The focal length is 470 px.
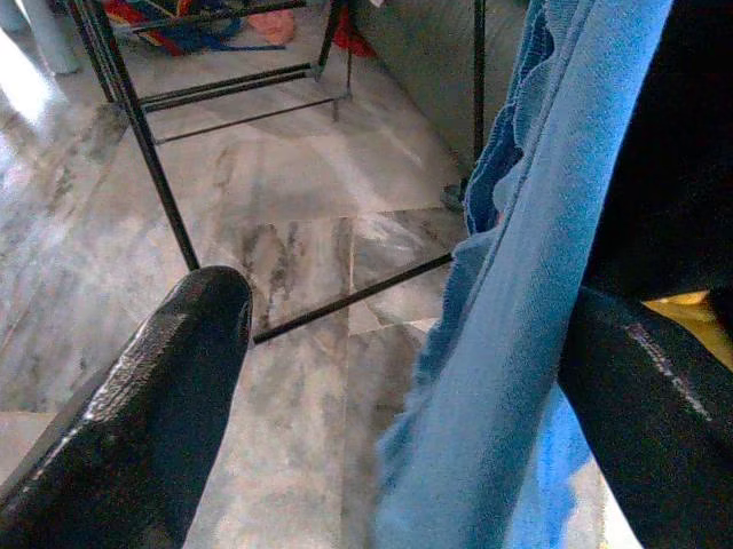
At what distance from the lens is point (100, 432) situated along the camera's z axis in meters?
0.054

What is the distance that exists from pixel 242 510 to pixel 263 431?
10.9 cm

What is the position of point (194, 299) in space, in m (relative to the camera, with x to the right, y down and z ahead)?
(-0.030, 0.004, 0.078)

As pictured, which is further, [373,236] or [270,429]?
[373,236]

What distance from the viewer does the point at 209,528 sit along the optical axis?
2.004 feet

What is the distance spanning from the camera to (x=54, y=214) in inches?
35.27

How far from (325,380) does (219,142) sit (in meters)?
0.619

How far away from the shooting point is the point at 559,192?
79mm

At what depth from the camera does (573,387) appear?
0.277ft

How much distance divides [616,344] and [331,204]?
0.909 meters

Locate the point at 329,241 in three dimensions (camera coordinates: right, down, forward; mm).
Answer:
(-83, -60, 900)

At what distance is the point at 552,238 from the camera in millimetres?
80

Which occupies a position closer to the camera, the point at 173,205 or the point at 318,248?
the point at 173,205

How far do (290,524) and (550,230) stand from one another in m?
0.662

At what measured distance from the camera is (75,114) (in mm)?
1069

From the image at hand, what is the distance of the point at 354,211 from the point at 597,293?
888 mm

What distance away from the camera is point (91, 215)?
0.902m

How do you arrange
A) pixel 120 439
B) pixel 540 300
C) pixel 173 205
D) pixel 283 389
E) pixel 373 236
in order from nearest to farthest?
pixel 120 439 < pixel 540 300 < pixel 173 205 < pixel 283 389 < pixel 373 236

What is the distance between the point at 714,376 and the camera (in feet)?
0.202

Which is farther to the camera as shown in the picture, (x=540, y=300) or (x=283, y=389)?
(x=283, y=389)

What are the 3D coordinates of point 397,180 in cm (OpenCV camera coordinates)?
(5.8, -20.6, 102.4)

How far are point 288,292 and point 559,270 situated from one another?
76.9 centimetres

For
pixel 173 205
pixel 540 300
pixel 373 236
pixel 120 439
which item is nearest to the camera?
pixel 120 439
